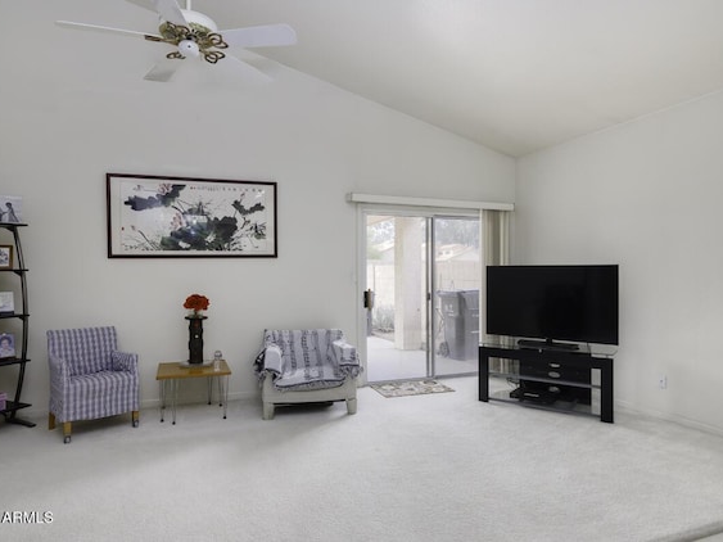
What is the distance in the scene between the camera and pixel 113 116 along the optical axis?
4.50m

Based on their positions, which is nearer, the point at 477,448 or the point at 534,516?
the point at 534,516

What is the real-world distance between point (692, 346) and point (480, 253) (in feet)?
7.95

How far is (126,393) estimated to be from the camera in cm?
396

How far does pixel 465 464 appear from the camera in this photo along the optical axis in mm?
3219

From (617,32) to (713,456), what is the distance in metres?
2.99

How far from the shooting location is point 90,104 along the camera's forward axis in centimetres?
444

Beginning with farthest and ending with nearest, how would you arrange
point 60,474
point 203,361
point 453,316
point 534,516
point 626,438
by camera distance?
point 453,316 → point 203,361 → point 626,438 → point 60,474 → point 534,516

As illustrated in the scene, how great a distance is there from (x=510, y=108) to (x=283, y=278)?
9.30ft

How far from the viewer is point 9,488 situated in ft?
9.59

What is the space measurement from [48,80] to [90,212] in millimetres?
1200

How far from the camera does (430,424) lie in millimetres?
4036

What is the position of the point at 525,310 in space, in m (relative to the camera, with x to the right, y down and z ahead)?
(1.63, 0.39, 4.76)

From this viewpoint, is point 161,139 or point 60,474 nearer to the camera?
point 60,474

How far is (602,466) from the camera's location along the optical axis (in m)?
3.16

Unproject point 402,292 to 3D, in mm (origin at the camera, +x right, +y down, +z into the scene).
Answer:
(478, 245, 5601)

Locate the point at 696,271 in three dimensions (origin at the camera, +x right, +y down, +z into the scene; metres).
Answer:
(2.71, 0.01, 3.86)

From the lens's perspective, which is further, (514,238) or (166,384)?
(514,238)

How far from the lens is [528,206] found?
5.74 m

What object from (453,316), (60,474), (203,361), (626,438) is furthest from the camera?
(453,316)

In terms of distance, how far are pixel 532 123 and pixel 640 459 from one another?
3.24 meters

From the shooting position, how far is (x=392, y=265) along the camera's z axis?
557cm

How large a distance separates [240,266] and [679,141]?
4.10m
